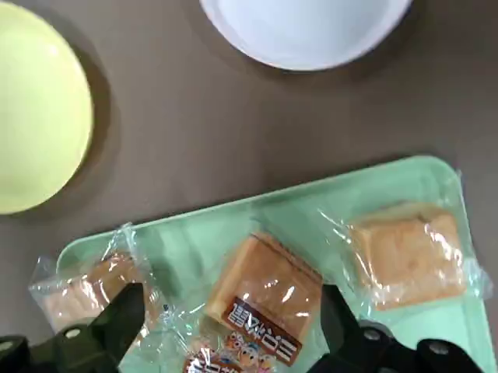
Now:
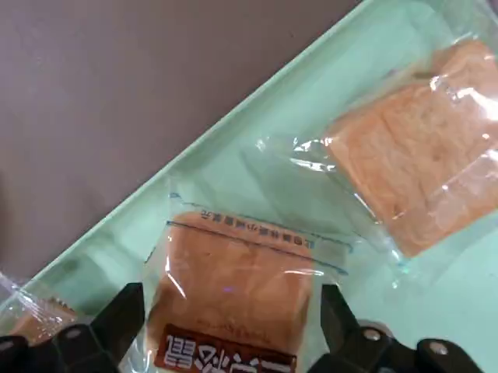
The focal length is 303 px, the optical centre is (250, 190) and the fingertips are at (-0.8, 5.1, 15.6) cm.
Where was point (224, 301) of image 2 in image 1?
[270, 294]
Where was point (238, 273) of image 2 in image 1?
[282, 281]
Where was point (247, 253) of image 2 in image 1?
[290, 272]
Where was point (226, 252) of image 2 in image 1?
[279, 266]
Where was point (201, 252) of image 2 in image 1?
[266, 261]
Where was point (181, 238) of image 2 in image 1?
[257, 248]
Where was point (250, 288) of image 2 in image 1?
[285, 292]
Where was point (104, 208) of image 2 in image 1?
[187, 204]
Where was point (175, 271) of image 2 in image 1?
[248, 265]
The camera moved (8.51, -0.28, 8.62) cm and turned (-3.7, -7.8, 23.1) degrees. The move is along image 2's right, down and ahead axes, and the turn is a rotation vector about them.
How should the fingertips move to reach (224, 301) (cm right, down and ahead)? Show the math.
Match in image 1: (270, 294)
Lens distortion: small
Corrected for the turn = (270, 294) rotated by (3.7, 7.8, -23.1) degrees = (346, 251)
Shift in x = 346 - 224 = 122 px
Pixels from centre = 346 - 250 = 96 px
Depth = (focal length * move right - pixels from centre * move ahead) / shift = (303 * 8.51 - 96 * 8.62) / 122 = (2578.53 - 827.52) / 122 = 1751.01 / 122 = 14.4 cm
Right of the camera = (x - centre x) * depth / focal length = (224 - 250) * 14.4 / 303 = -1.2 cm
Down from the camera = (y - centre y) * depth / focal length = (301 - 190) * 14.4 / 303 = 5.3 cm
From the fingertips = (right, down, depth) - fingertips = (-1.2, 5.3, 14.4) - (-0.8, 5.1, 15.6) = (-0.4, 0.2, -1.2) cm
If I closed now, would that point be between the fingertips? yes
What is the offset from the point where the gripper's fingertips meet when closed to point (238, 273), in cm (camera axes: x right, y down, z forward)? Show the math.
Match in image 1: (282, 281)
Lens distortion: small
Corrected for the turn = (282, 281) rotated by (3.7, 7.8, -23.1) degrees = (353, 235)
Shift in x = 353 - 238 = 115 px
Pixels from centre = 353 - 250 = 103 px
Depth = (focal length * move right - pixels from centre * move ahead) / shift = (303 * 8.51 - 103 * 8.62) / 115 = (2578.53 - 887.86) / 115 = 1690.67 / 115 = 14.7 cm
Right of the camera = (x - centre x) * depth / focal length = (238 - 250) * 14.7 / 303 = -0.6 cm
Down from the camera = (y - centre y) * depth / focal length = (273 - 190) * 14.7 / 303 = 4.0 cm
From the fingertips = (right, down, depth) - fingertips = (-0.6, 4.0, 14.7) - (-0.8, 5.1, 15.6) = (0.2, -1.1, -0.9) cm
If I closed now, would that point be between the fingertips? maybe
